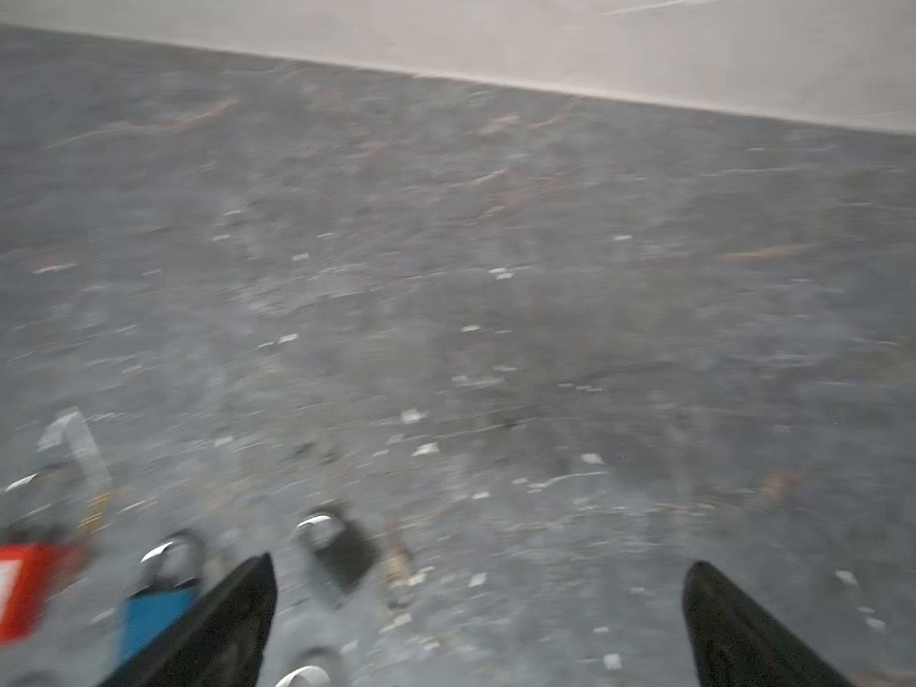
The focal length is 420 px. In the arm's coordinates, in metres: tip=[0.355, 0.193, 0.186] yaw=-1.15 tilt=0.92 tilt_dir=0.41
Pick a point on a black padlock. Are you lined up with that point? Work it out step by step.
Black padlock: at (342, 553)
Where the gripper would land if it went straight down: (474, 567)
Gap right in the picture ≈ -0.081 m
Gap up in the picture ≈ 0.009 m
Picture right, in the arm's axes = (cos(yaw), sin(yaw)) = (cos(-1.15), sin(-1.15)) = (0.408, -0.913)
Picture up, in the arm's axes = (-sin(yaw), cos(yaw)) = (0.913, 0.408)
Move = gap right × picture right + gap up × picture up = -0.081 × (0.408, -0.913) + 0.009 × (0.913, 0.408) = (-0.025, 0.078) m
Goal = tip + move = (0.355, 0.193) + (-0.025, 0.078) = (0.330, 0.271) m
Distance to move = √((-0.025)² + 0.078²) = 0.082 m
Lined up (within 0.02 m)? 0.082 ≥ 0.02, so no
